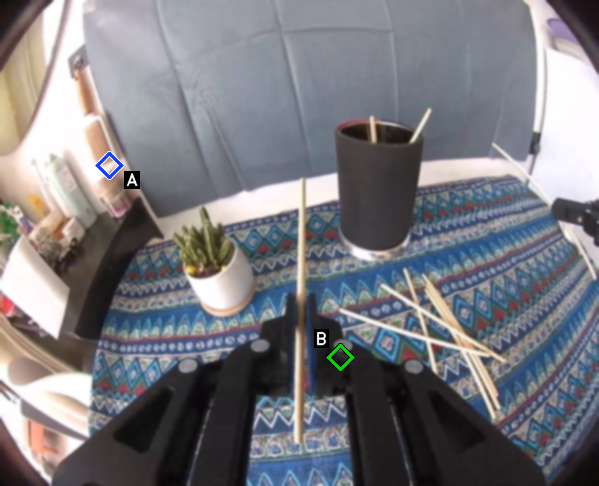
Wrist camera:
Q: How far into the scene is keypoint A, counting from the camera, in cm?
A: around 35.3 centimetres
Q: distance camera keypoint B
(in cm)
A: around 7.4 centimetres
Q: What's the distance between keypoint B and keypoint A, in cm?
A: around 55.3 centimetres
